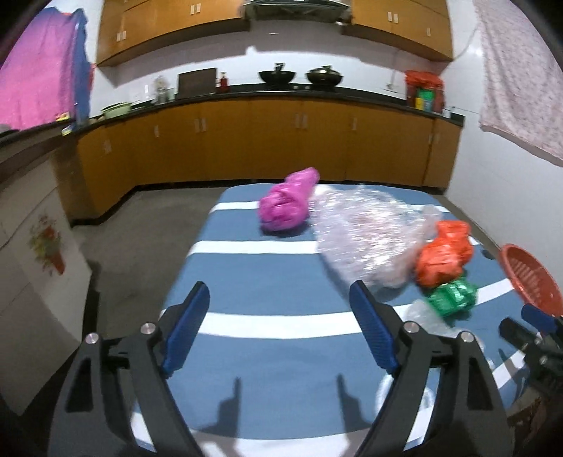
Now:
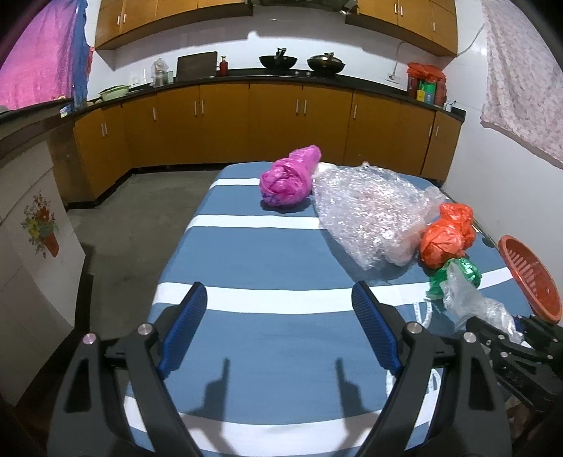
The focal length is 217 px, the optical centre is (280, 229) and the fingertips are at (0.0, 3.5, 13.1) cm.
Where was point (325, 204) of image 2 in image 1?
[322, 229]
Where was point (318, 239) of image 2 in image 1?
[315, 264]
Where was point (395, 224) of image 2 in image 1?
[389, 249]
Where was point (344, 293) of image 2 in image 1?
[340, 316]
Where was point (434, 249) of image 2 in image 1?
[429, 270]
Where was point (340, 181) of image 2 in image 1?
[336, 205]
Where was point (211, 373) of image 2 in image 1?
[224, 392]
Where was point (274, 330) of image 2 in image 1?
[277, 353]
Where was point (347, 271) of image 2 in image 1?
[342, 296]
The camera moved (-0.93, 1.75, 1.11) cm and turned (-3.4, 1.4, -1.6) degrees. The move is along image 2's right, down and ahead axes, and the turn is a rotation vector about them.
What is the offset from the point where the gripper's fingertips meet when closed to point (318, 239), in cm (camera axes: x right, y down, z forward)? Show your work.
Match in image 1: (315, 264)
Lens distortion: small
Corrected for the turn = (315, 264) rotated by (3.4, -1.4, 1.6) degrees = (309, 252)
Shift in y = 252 - 239 = 13 px
Pixels from centre = 252 - 229 = 23 px
Depth = (focal length * move down - pixels from centre * move ahead) / shift = (217 * 1.75 - 23 * 1.11) / 13 = (379.75 - 25.53) / 13 = 354.22 / 13 = 27.2 cm
Right of the camera = (x - centre x) * depth / focal length = (318 - 280) * 27.2 / 217 = 4.8 cm
Down from the camera = (y - centre y) * depth / focal length = (239 - 229) * 27.2 / 217 = 1.3 cm
Offset = (right, down, depth) - fingertips = (4.8, 1.3, 27.2) - (0.0, 3.5, 13.1) = (4.8, -2.2, 14.1) cm
Is that point where the fingertips would close? no
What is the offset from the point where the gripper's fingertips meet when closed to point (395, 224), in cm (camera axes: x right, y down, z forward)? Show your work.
Match in image 1: (389, 249)
Lens distortion: too large to triangulate
Estimated depth ~ 21.3 cm
Right of the camera ~ 12.5 cm
Down from the camera ~ -0.5 cm
Offset = (right, down, depth) - fingertips = (12.5, -0.5, 21.3) - (0.0, 3.5, 13.1) = (12.5, -4.0, 8.2) cm
Is that point where the fingertips would close? no
